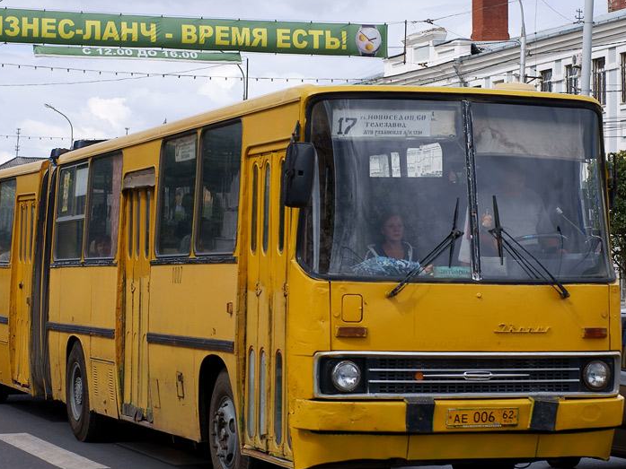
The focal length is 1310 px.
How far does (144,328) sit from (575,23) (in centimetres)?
4072

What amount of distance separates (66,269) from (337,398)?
704 cm

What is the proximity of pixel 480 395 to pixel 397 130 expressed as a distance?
5.95ft

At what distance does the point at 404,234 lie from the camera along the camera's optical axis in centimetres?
840

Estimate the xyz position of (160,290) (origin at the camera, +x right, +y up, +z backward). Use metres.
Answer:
(-1.32, -0.48, -11.37)

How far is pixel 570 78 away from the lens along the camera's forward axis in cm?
4923

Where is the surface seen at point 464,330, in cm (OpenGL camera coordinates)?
(97, -61, -835)

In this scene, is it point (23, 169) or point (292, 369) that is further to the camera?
point (23, 169)

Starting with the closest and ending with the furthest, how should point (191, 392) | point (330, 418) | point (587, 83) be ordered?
point (330, 418), point (191, 392), point (587, 83)

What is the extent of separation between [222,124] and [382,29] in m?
23.5

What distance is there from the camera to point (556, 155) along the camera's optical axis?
8.89 metres

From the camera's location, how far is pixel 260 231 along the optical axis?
927 cm

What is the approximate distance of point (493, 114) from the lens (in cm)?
884

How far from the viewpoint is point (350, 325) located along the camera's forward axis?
818 centimetres

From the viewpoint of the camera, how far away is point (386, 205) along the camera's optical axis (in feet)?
27.6

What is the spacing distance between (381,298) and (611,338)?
1678 mm

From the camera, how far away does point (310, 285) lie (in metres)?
8.26

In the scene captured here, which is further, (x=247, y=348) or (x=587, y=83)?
(x=587, y=83)

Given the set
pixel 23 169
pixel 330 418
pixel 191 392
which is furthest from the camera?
pixel 23 169

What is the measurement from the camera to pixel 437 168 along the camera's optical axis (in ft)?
28.2

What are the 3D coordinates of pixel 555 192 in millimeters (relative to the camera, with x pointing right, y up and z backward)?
(1632, 284, -8745)

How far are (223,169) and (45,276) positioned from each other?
583cm

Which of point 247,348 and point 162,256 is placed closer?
point 247,348
